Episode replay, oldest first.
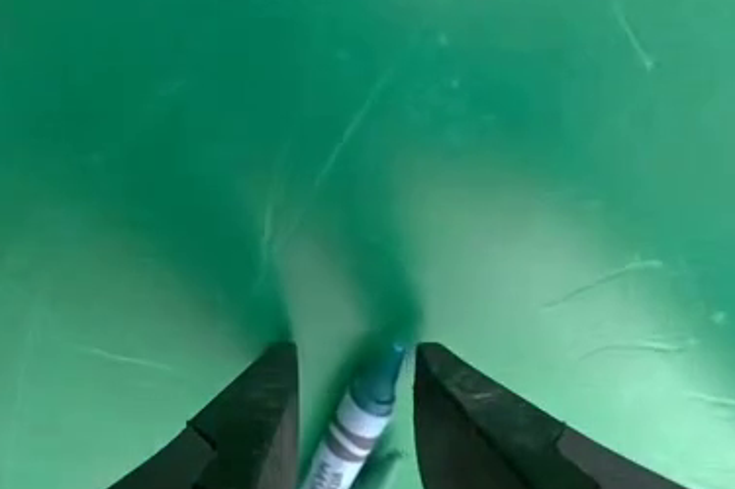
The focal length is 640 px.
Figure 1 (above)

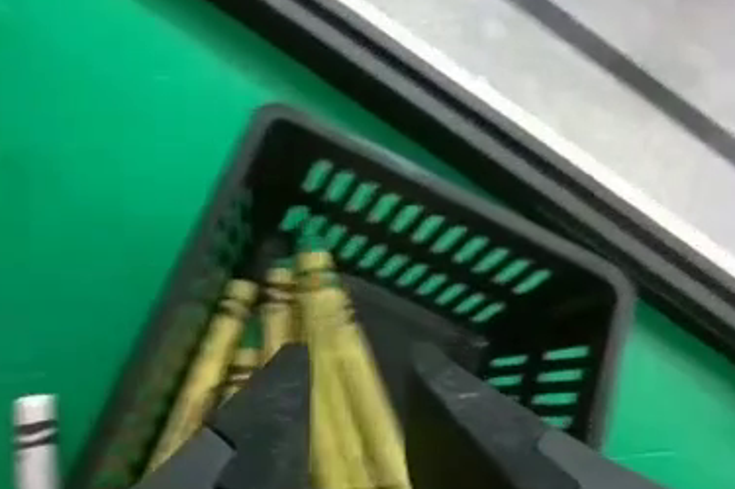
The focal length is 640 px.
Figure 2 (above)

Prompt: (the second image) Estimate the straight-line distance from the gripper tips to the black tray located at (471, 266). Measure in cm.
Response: 9.0

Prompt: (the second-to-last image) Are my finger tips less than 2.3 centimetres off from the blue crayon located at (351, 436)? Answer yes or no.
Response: Yes

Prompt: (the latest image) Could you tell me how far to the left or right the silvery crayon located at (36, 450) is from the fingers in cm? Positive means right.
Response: -8.4

